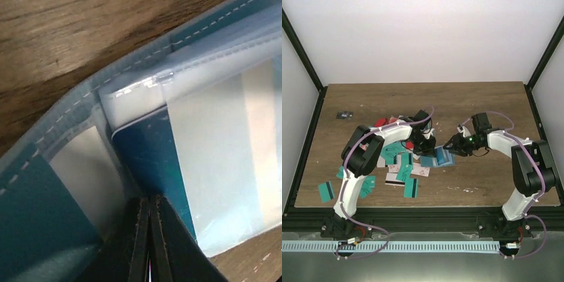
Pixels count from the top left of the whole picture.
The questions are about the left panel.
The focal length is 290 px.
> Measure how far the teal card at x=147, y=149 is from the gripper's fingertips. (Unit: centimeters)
That's about 2.9 cm.
